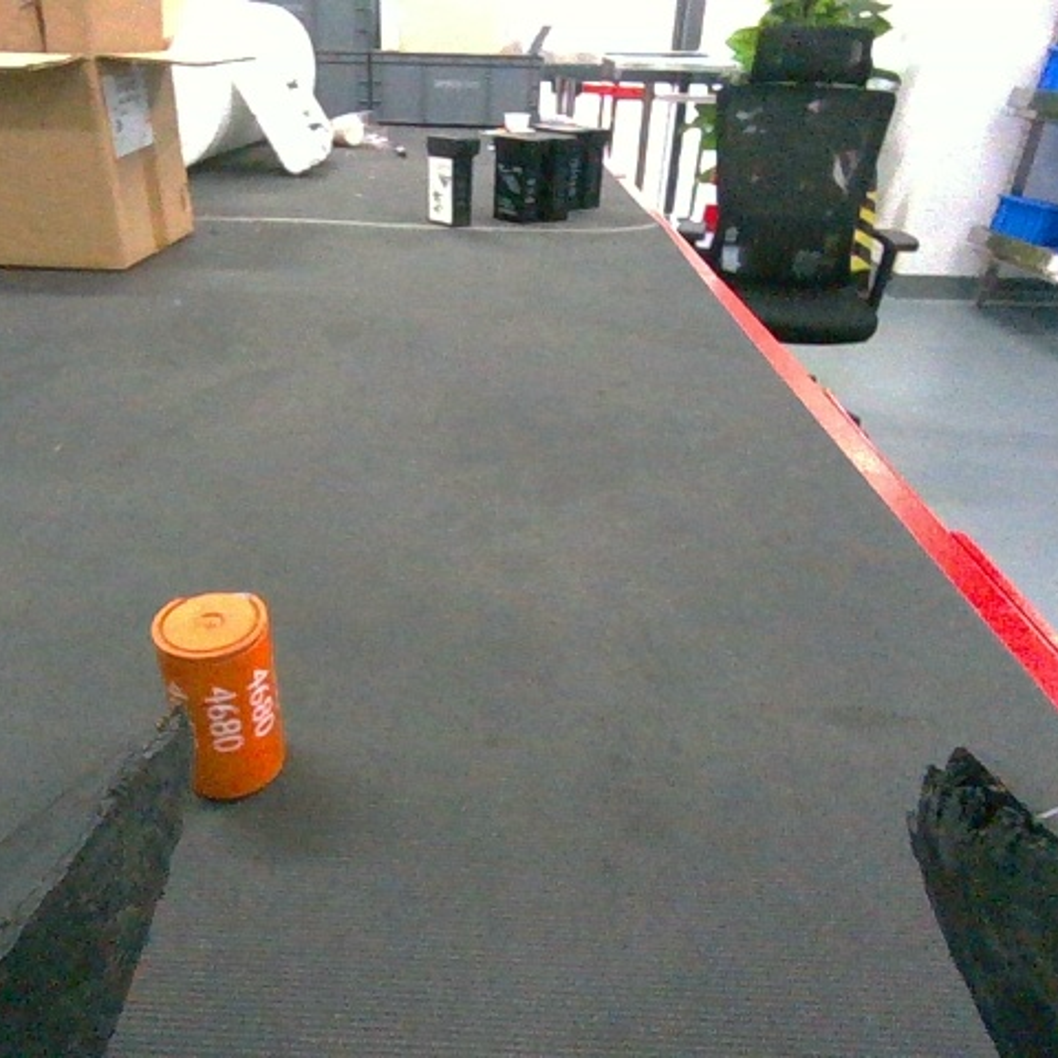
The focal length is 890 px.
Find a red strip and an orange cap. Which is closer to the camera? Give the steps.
Red strip: pixel (1030, 649), depth: about 48.5 cm
Orange cap: pixel (219, 697), depth: about 34.2 cm
Depths: 34.2 < 48.5
Answer: orange cap
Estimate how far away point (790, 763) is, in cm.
40.1
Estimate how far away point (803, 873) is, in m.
0.349
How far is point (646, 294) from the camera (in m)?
1.095
